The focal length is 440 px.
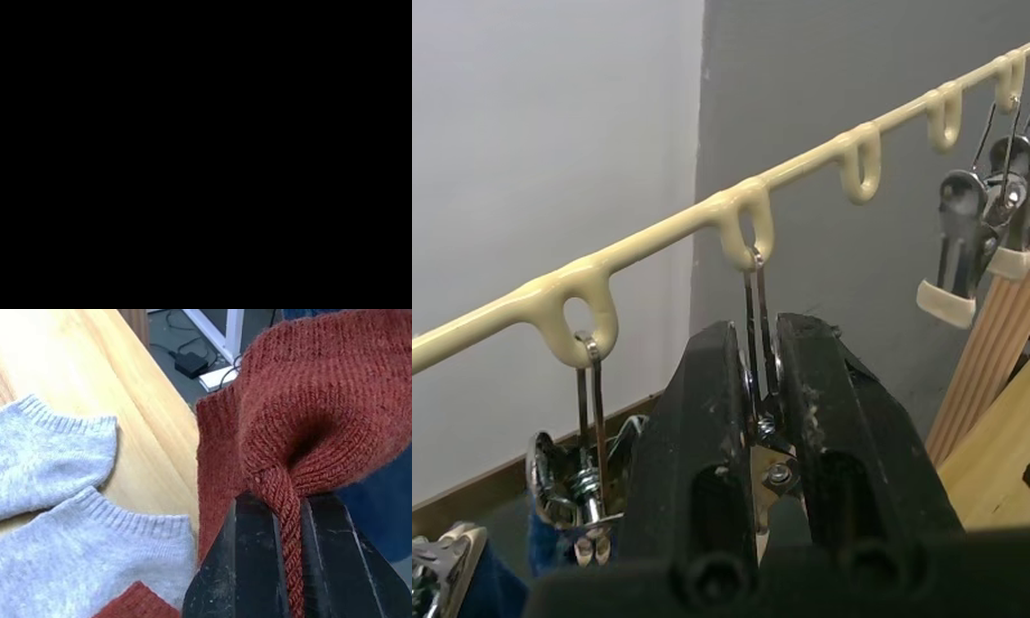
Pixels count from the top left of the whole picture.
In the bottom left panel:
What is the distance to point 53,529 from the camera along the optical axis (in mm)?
240

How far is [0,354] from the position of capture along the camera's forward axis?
13.64 inches

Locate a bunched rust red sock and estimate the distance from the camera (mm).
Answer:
(332, 384), 85 mm

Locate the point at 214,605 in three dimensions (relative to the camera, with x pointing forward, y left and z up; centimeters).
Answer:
(6.4, -0.1, -2.1)

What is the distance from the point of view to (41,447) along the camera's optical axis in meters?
0.278

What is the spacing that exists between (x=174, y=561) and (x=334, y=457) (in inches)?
6.41

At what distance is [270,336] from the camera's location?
0.102 meters

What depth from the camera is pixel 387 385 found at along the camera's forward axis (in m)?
0.085

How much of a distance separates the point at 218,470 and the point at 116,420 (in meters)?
0.195

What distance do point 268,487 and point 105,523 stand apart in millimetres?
179

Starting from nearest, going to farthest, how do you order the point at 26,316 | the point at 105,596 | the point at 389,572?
the point at 389,572 → the point at 105,596 → the point at 26,316

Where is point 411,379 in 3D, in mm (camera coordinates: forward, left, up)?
(86, -43, 17)

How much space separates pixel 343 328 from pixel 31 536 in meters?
0.198

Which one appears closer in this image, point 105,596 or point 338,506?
point 338,506

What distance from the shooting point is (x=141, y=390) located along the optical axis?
0.324m

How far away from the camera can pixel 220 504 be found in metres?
0.107

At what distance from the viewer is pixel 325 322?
0.098 meters

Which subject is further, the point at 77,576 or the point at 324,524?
the point at 77,576
